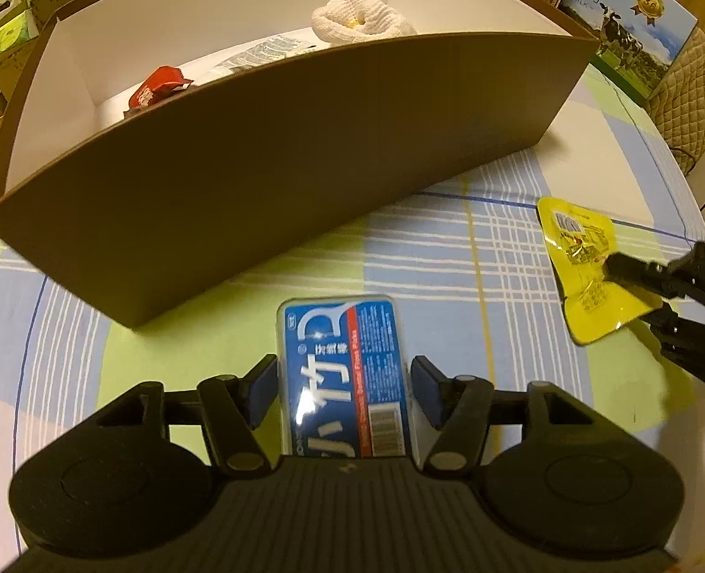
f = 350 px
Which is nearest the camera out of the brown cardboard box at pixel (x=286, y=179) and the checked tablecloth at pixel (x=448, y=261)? The brown cardboard box is the nearer one.
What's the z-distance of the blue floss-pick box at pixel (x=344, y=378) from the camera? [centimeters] The camera is 13.2 cm from the blue floss-pick box at pixel (x=344, y=378).
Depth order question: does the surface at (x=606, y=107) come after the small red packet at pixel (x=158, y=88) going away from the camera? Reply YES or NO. YES.
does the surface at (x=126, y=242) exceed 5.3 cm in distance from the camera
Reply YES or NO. YES.
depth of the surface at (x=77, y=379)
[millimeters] It's roughly 147 mm from the lens.
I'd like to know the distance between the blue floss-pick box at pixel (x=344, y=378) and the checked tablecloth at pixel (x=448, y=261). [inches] That's roughly 4.1 in.
